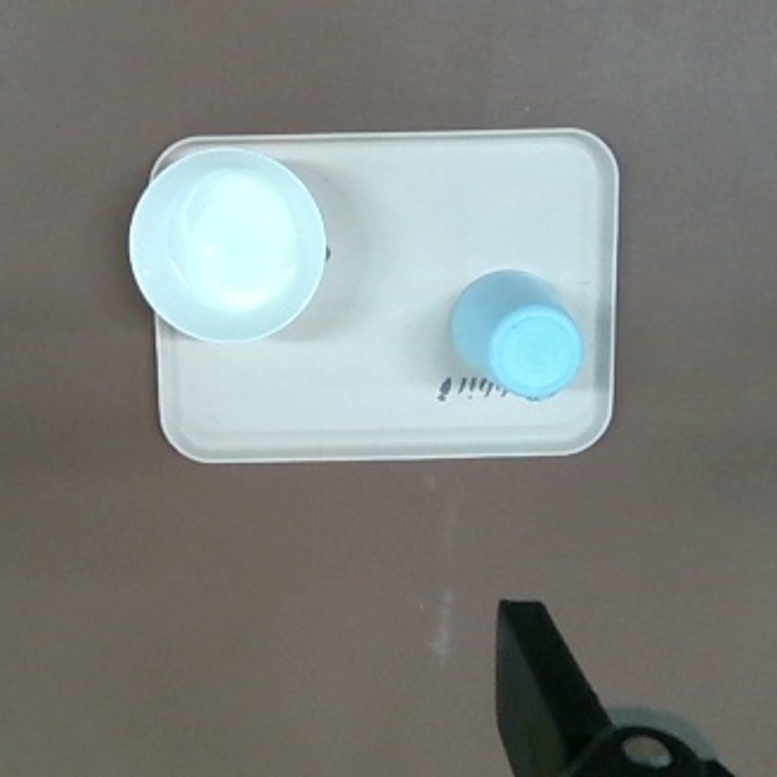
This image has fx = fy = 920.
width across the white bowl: 12.1 cm
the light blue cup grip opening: 6.5 cm
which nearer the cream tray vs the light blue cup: the light blue cup
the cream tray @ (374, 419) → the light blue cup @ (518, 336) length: 14.0 cm
